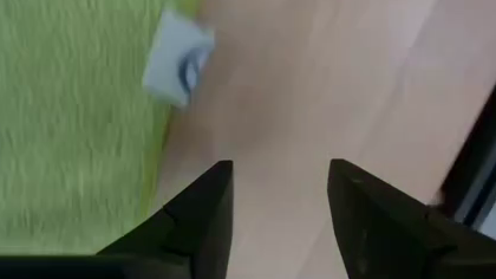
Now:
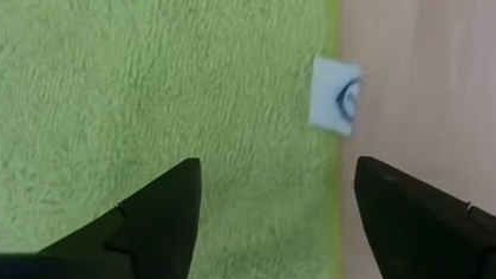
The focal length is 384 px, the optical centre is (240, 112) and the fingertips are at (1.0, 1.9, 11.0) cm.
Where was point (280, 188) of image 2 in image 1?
[91, 150]
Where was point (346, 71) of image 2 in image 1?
[198, 38]
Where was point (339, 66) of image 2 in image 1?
[191, 30]
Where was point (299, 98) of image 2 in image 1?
[136, 53]
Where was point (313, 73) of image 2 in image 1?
[159, 28]
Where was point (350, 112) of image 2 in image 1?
[191, 83]
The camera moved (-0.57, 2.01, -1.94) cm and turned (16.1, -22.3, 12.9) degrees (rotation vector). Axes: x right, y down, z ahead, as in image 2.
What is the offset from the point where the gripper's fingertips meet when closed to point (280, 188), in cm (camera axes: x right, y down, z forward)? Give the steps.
In image 1: (91, 150)
Lens distortion: small
With the camera's turn undone = (91, 150) rotated by (-16.1, 22.3, -12.9) degrees = (267, 276)
Disparity in y = 276 − 188 = 88 px
Pixels from centre = 276 − 112 = 164 px
Depth = (focal length × move down − pixels from centre × move ahead) / disparity = (384 × 2.01 − 164 × (-1.94)) / 88 = (771.84 − (-318.16)) / 88 = 1090 / 88 = 12.4 cm
Right of the camera = (x − centre x) × depth / focal length = (280 − 240) × 12.4 / 384 = 1.3 cm
Down from the camera = (y − centre y) × depth / focal length = (188 − 112) × 12.4 / 384 = 2.5 cm
From the fingertips = (right, down, depth) − fingertips = (1.3, 2.5, 12.4) − (1.0, 1.9, 11.0) = (0.3, 0.6, 1.4) cm
Between the fingers? maybe
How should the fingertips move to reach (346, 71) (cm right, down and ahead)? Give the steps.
In image 1: (198, 38)
Lens distortion: small
With the camera's turn undone = (198, 38) rotated by (-16.1, 22.3, -12.9) degrees = (346, 141)
Disparity in y = 141 − 71 = 70 px
Pixels from centre = 141 − 112 = 29 px
Depth = (focal length × move down − pixels from centre × move ahead) / disparity = (384 × 2.01 − 29 × (-1.94)) / 70 = (771.84 − (-56.26)) / 70 = 828.1 / 70 = 11.8 cm
Right of the camera = (x − centre x) × depth / focal length = (346 − 240) × 11.8 / 384 = 3.3 cm
Down from the camera = (y − centre y) × depth / focal length = (71 − 112) × 11.8 / 384 = -1.3 cm
From the fingertips = (right, down, depth) − fingertips = (3.3, -1.3, 11.8) − (1.0, 1.9, 11.0) = (2.3, -3.2, 0.8) cm
Between the fingers? no
